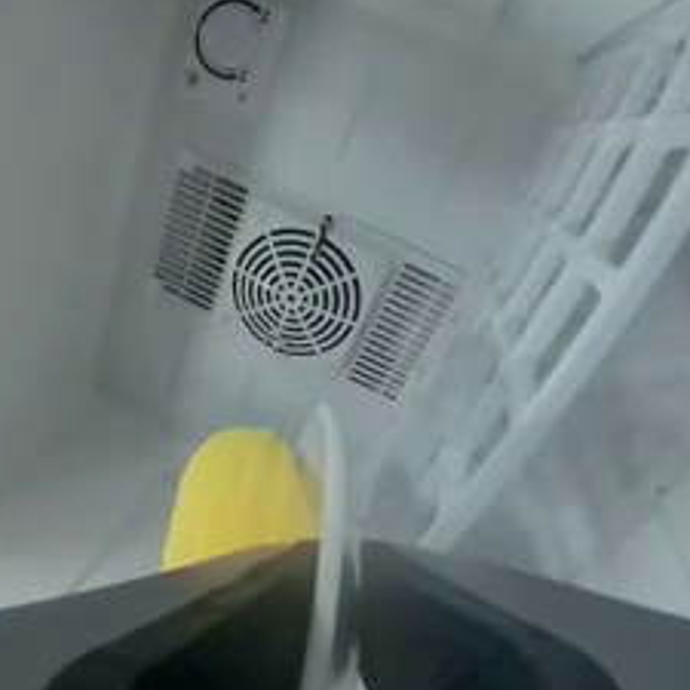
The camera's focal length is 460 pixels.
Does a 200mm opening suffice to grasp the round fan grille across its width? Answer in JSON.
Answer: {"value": true}
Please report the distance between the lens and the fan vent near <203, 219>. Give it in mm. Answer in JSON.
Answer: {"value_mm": 275}
